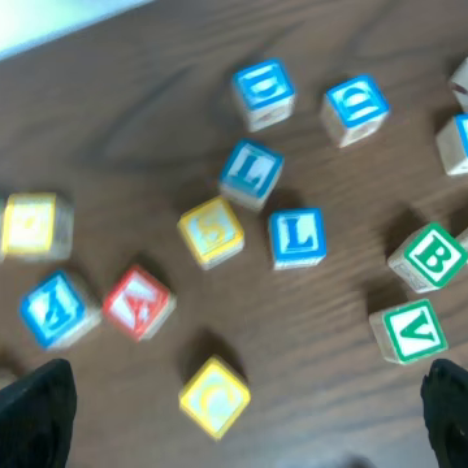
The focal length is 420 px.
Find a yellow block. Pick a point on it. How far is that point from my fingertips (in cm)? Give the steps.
Where the fingertips would meet: pixel (241, 384), depth ≈ 9.5 cm
Yellow block: pixel (215, 397), depth ≈ 23.1 cm
Ahead = object depth − fingertip depth = 23.1 − 9.5 = 13.6 cm
Right of the fingertips ≈ -1.6 cm
Down from the fingertips ≈ 5.5 cm
Straight-line distance = √(ahead² + right² + down²) = √(13.6² + (-1.6)² + 5.5²) = 14.8 cm
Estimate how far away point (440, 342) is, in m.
0.237
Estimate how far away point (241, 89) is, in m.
0.272
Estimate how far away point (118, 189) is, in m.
0.289
